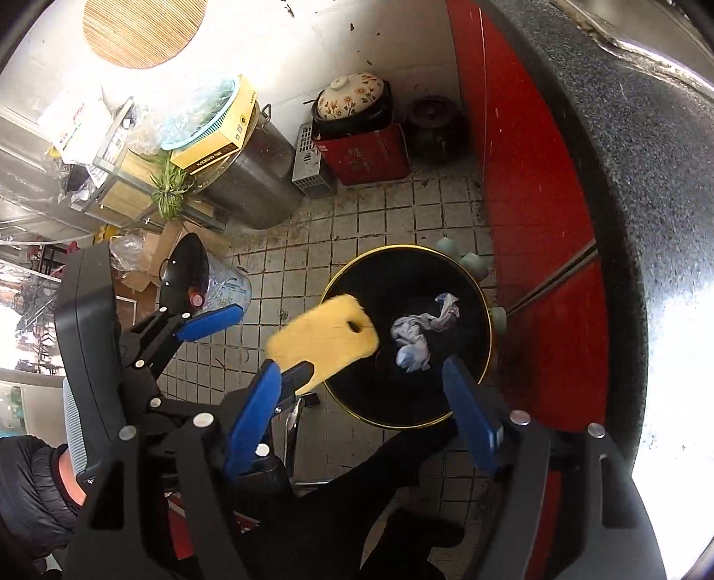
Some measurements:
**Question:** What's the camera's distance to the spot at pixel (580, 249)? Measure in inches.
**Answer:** 6.7 in

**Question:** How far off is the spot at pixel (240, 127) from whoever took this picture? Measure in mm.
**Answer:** 698 mm

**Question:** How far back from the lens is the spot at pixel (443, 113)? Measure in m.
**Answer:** 0.739 m

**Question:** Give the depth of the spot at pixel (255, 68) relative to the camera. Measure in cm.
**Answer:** 68.4 cm

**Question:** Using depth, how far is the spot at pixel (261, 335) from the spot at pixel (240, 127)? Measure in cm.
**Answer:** 74.3 cm

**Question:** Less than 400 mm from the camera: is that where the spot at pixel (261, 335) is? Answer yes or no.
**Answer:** no

